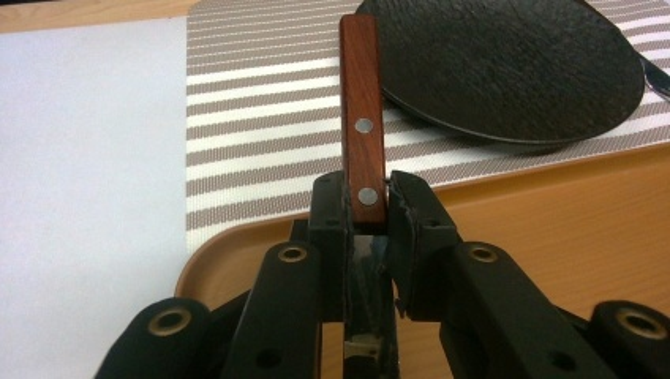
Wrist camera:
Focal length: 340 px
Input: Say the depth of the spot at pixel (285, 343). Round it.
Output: 5 cm.
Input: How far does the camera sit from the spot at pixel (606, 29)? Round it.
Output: 26 cm.
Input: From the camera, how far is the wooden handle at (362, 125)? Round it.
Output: 10 cm.
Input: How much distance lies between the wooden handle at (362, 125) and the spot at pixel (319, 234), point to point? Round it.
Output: 4 cm.
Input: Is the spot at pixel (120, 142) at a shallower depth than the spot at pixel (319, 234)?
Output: Nope.
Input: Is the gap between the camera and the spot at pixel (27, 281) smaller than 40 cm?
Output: Yep.
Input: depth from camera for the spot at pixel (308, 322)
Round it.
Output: 5 cm.
